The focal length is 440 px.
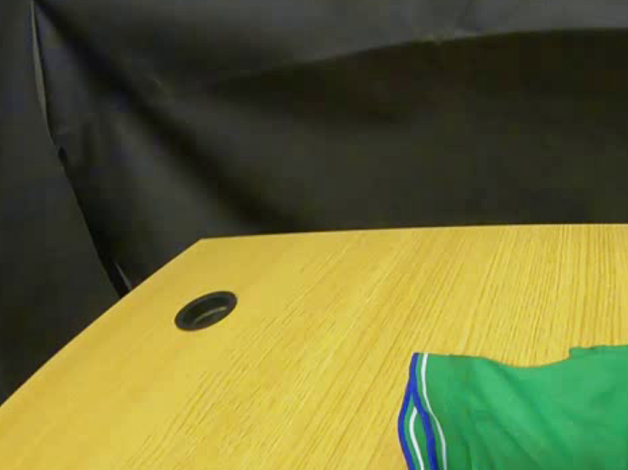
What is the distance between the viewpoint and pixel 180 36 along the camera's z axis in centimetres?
41.6

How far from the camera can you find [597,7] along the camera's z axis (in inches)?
8.57

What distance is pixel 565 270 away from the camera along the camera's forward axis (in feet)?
0.888

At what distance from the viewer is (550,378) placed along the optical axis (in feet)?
0.589

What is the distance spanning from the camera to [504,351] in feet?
0.734

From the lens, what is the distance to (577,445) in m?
0.135

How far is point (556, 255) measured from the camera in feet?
0.950

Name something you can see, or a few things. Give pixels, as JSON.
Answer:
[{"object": "wooden table", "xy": [175, 455]}]

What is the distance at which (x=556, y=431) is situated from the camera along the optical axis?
146 millimetres
